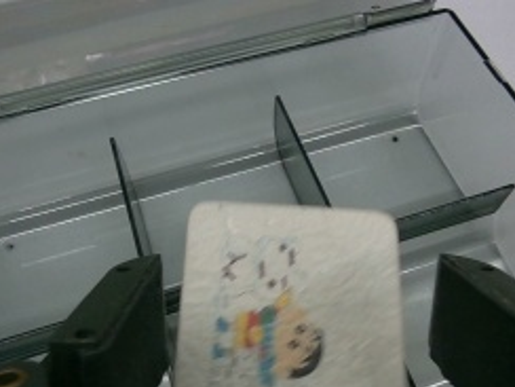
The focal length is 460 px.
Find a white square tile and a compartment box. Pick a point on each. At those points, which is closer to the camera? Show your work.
White square tile: at (290, 318), depth ≈ 9.3 cm
Compartment box: at (15, 223), depth ≈ 16.7 cm
Comparison: 9.3 < 16.7
Answer: white square tile
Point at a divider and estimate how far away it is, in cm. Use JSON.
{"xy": [131, 212], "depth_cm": 14.5}
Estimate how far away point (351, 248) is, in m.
0.097
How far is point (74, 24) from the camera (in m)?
0.213
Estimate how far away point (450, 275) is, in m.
0.089
